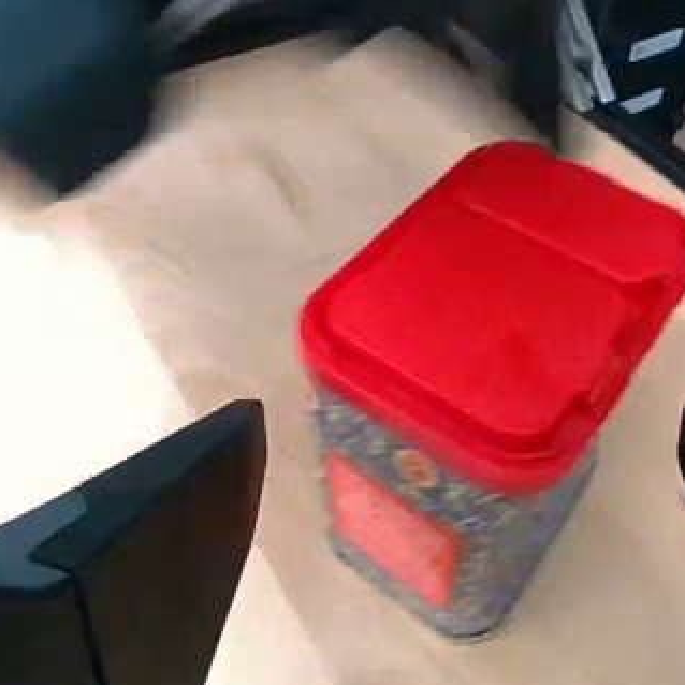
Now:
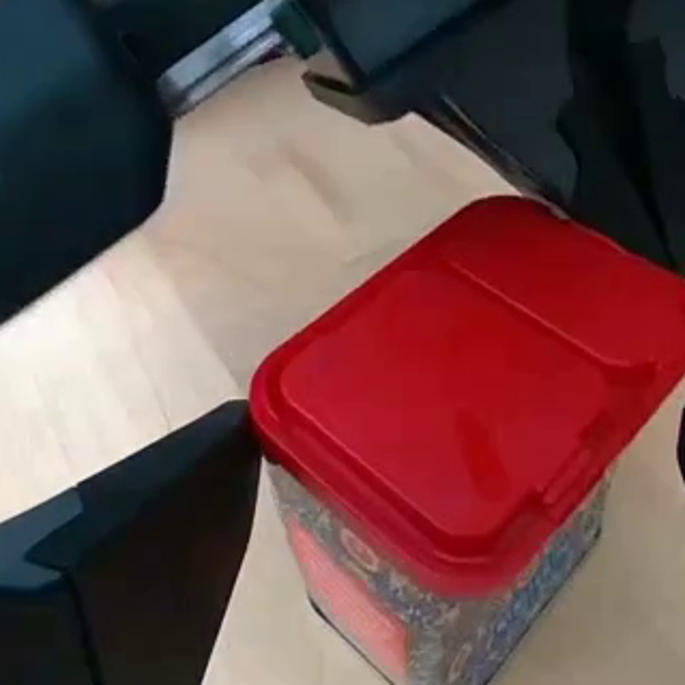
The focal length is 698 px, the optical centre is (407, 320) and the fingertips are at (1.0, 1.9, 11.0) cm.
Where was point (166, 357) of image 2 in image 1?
[109, 358]
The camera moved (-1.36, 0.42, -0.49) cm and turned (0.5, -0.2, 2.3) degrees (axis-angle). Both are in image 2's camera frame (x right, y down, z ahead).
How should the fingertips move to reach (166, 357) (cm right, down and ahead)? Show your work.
Match in image 1: (109, 358)
Lens distortion: small
Without the rotation = (109, 358) rotated by (-0.5, 0.2, -2.3) degrees = (114, 376)
Disparity in x = 114 − 166 = -52 px
Pixels from centre = 114 − 407 = -293 px
Depth = (focal length × move right − pixels from centre × move ahead) / disparity = (698 × (-1.36) − (-293) × (-0.49)) / (-52) = (-949.28 − 143.57) / (-52) = -1092.85 / (-52) = 21.0 cm
Right of the camera = (x − centre x) × depth / focal length = (166 − 407) × 21.0 / 698 = -7.3 cm
Down from the camera = (y − centre y) × depth / focal length = (357 − 320) × 21.0 / 698 = 1.1 cm
Offset = (right, down, depth) − fingertips = (-7.3, 1.1, 21.0) − (1.0, 1.9, 11.0) = (-8.3, -0.8, 10.0) cm
Between the fingers? no
